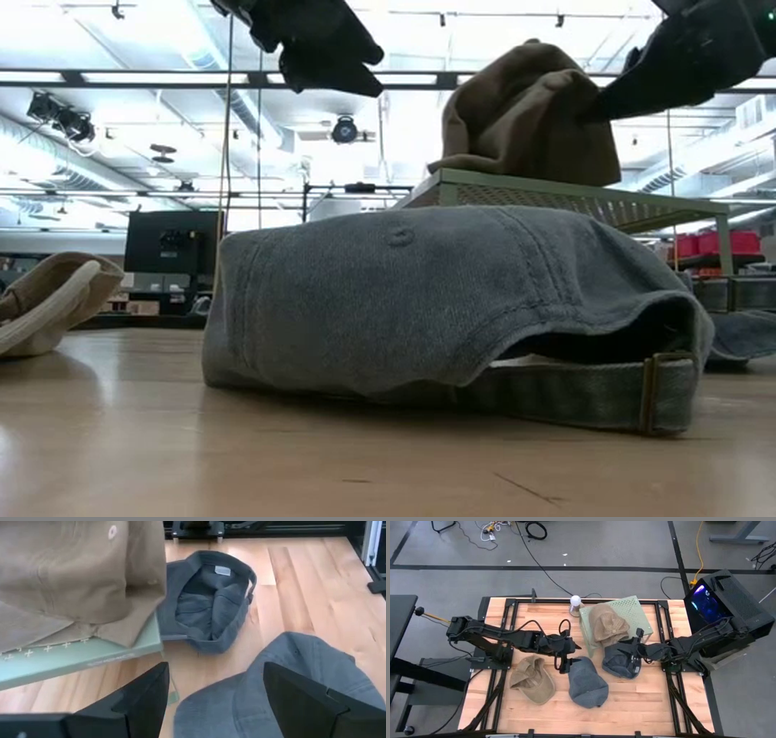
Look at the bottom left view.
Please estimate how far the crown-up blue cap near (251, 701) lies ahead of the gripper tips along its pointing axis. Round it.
About 11 cm, forward only.
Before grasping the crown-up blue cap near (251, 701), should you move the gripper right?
yes
